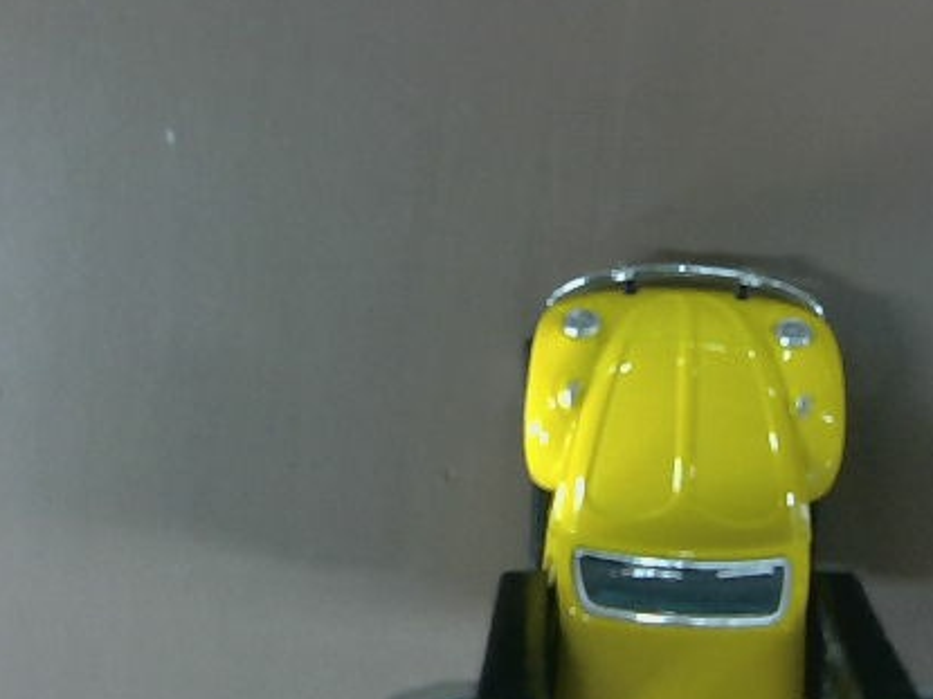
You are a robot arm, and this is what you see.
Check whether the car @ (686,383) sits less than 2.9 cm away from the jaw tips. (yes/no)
no
